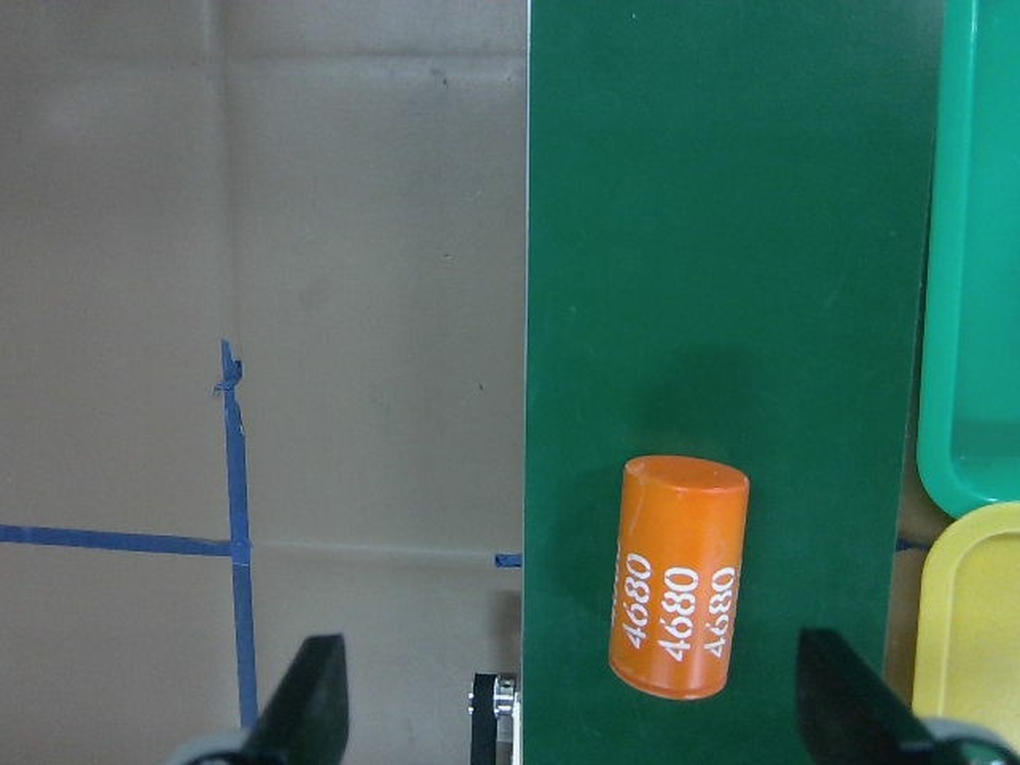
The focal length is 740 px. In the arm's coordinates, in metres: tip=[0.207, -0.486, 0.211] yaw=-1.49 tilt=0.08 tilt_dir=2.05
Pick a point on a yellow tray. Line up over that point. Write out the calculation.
Yellow tray: at (968, 625)
Going straight down, the gripper lands at: (570, 484)
Gap right in the image ≈ 0.196 m
Gap up in the image ≈ -0.090 m
Image right, in the arm's axes = (cos(yaw), sin(yaw)) = (cos(-1.49), sin(-1.49)) = (0.081, -0.997)
Image up, in the arm's axes = (-sin(yaw), cos(yaw)) = (0.997, 0.081)
Move = gap right × image right + gap up × image up = 0.196 × (0.081, -0.997) + (-0.090) × (0.997, 0.081) = (-0.074, -0.203) m
New position = tip + move = (0.207, -0.486) + (-0.074, -0.203) = (0.133, -0.689) m
Distance to move = √((-0.074)² + (-0.203)²) = 0.216 m
Lined up already (within 0.02 m)? 0.216 ≥ 0.02, so no
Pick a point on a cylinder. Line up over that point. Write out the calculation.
Cylinder: at (686, 502)
Going straight down, the gripper lands at: (570, 484)
Gap right in the image ≈ 0.040 m
Gap up in the image ≈ 0.004 m
Image right, in the arm's axes = (cos(yaw), sin(yaw)) = (cos(-1.49), sin(-1.49)) = (0.081, -0.997)
Image up, in the arm's axes = (-sin(yaw), cos(yaw)) = (0.997, 0.081)
Move = gap right × image right + gap up × image up = 0.040 × (0.081, -0.997) + 0.004 × (0.997, 0.081) = (0.007, -0.040) m
New position = tip + move = (0.207, -0.486) + (0.007, -0.040) = (0.214, -0.526) m
Distance to move = √(0.007² + (-0.040)²) = 0.041 m
Lined up already (within 0.02 m)? 0.041 ≥ 0.02, so no
